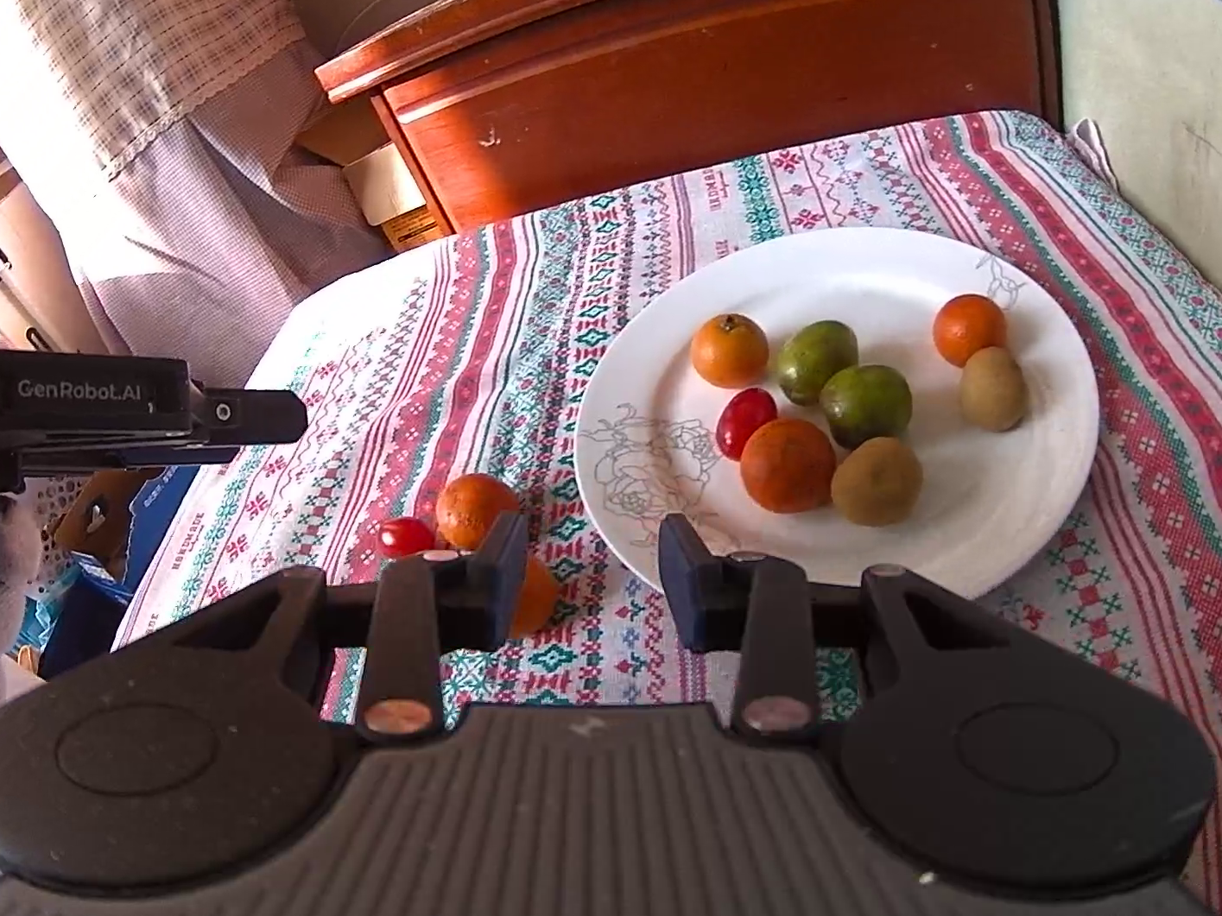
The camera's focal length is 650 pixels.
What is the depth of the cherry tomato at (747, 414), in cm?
22.8
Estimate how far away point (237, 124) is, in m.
0.506
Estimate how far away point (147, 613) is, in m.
0.278
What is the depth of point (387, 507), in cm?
27.7
